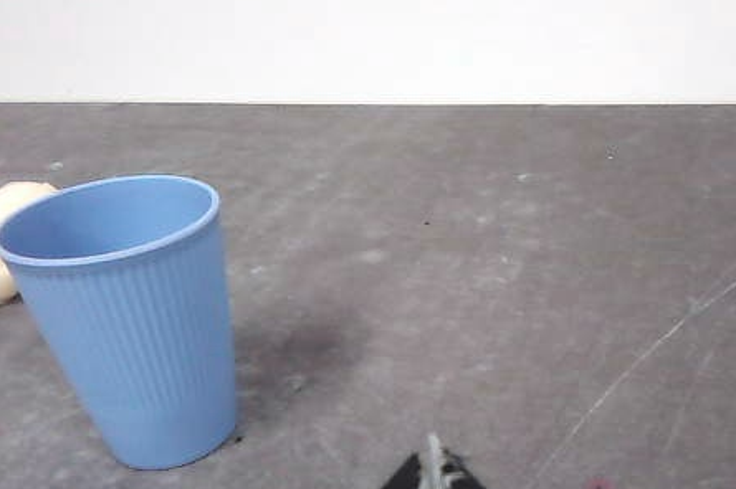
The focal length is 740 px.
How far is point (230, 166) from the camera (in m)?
0.635
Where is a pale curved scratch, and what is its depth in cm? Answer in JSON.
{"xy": [697, 309], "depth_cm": 39.8}
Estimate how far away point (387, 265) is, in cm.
46.6
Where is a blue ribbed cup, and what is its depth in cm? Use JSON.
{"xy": [116, 260], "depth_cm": 25.4}
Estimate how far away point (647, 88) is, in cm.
69.2
